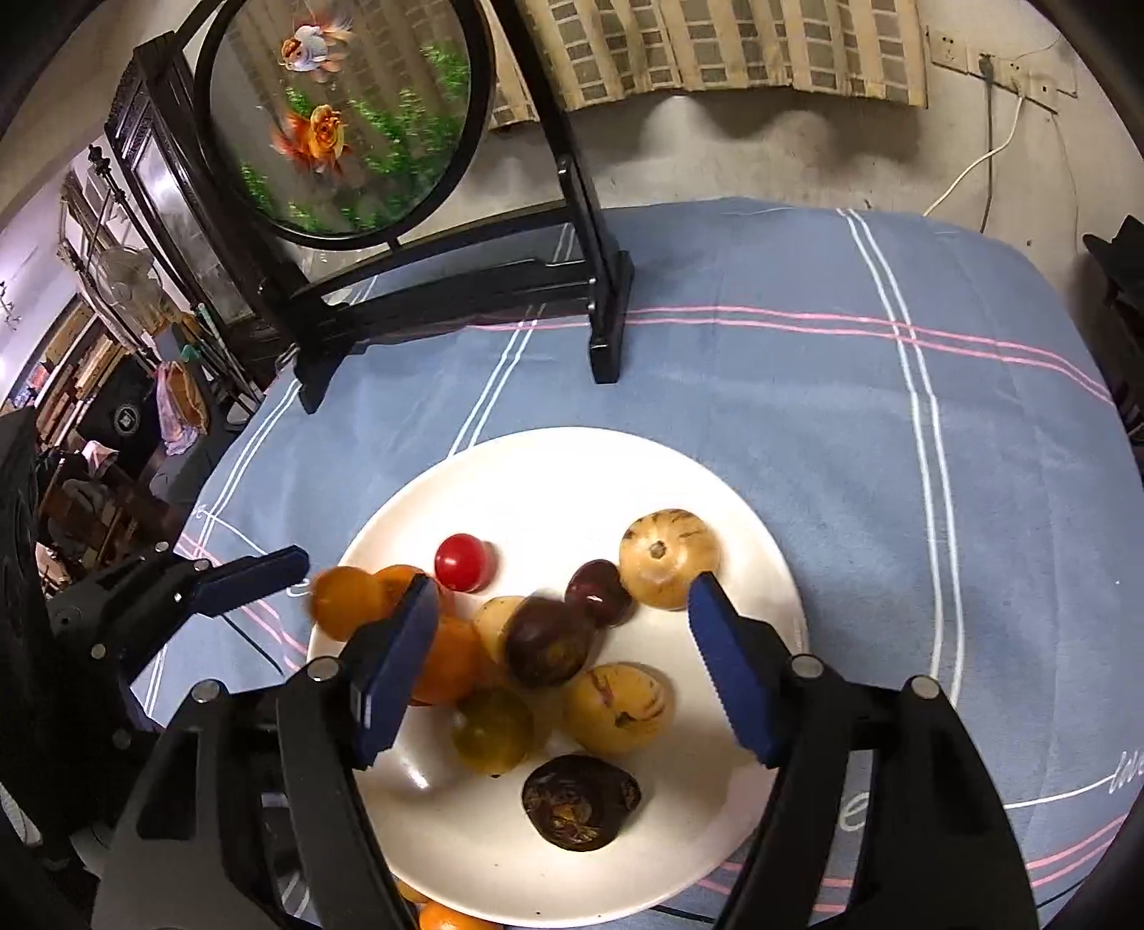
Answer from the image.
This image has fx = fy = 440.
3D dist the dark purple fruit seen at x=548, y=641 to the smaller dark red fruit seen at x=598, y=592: 33 mm
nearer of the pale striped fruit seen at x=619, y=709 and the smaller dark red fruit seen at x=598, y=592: The pale striped fruit
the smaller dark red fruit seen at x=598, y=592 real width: 31 mm
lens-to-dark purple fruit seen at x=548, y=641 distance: 169 mm
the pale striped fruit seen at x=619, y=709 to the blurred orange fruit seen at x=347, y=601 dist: 125 mm
